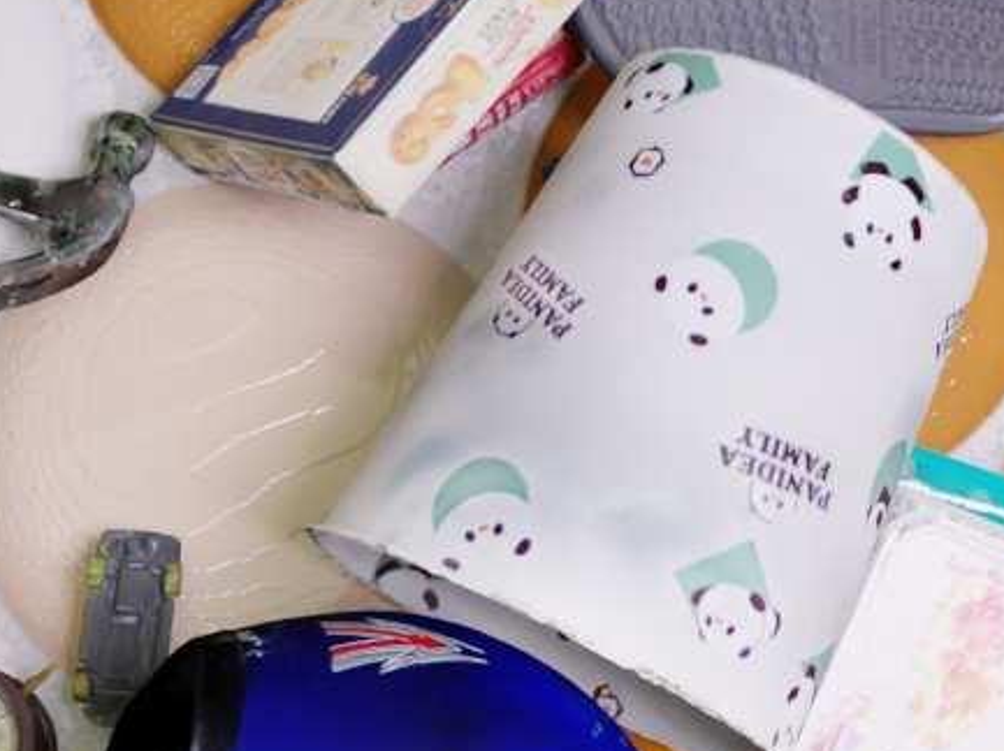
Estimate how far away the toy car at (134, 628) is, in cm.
96.2
